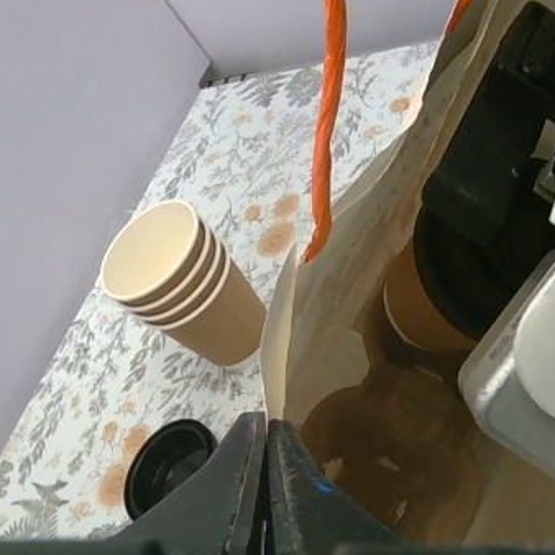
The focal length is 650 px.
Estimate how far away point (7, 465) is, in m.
0.640
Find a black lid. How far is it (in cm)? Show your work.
Location: (178, 447)
Edges: (125, 493), (204, 427)
Size in pixels = sqrt((204 - 125)^2 + (493 - 427)^2) = 103 px
Real size: about 8.3 cm
Depth = focal length * real size / size in pixels = 650 * 8.3 / 103 = 52.4 cm
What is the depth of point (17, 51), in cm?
65.1
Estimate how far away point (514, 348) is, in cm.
12.0
